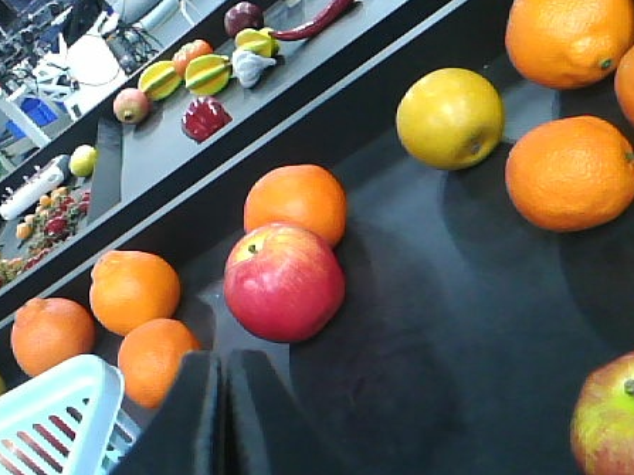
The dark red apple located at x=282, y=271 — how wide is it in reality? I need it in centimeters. Approximately 9.4 cm.
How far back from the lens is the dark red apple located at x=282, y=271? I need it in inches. Around 20.8 in.
